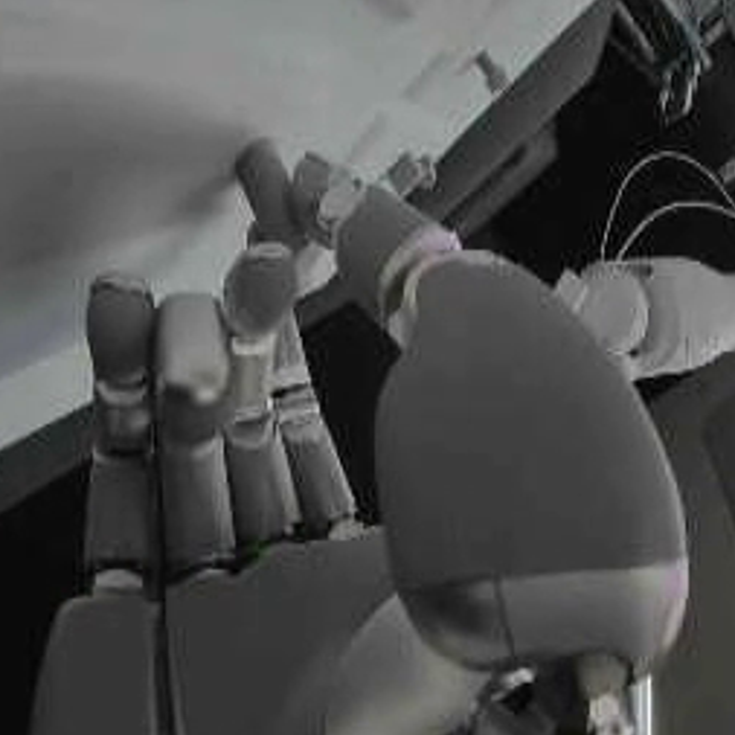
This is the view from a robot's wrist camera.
<question>Guess how far pixel 588,47 is from the lens.
A. 35.9 cm
B. 71.4 cm</question>
<answer>A. 35.9 cm</answer>
<question>Order pixel 477,68 and pixel 15,387 by distance to the camera: which is closest?
A. pixel 15,387
B. pixel 477,68</question>
<answer>A. pixel 15,387</answer>
<question>what depth is pixel 45,457 at
A. 7.5 cm
B. 13.9 cm
C. 25.9 cm</question>
<answer>C. 25.9 cm</answer>
<question>Check which of pixel 280,45 and pixel 88,94 is farther from the camera.
A. pixel 88,94
B. pixel 280,45</question>
<answer>B. pixel 280,45</answer>
<question>What is the depth value of pixel 335,10?
A. 19.4 cm
B. 69.2 cm
C. 10.3 cm
D. 36.7 cm</question>
<answer>C. 10.3 cm</answer>
<question>distance from pixel 45,457 to pixel 280,45?
A. 182.9 cm
B. 32.5 cm
C. 102.8 cm
D. 57.8 cm</question>
<answer>B. 32.5 cm</answer>
<question>How far apart, point to point, are pixel 88,94 and pixel 588,47?
A. 25.9 cm
B. 51.3 cm</question>
<answer>B. 51.3 cm</answer>
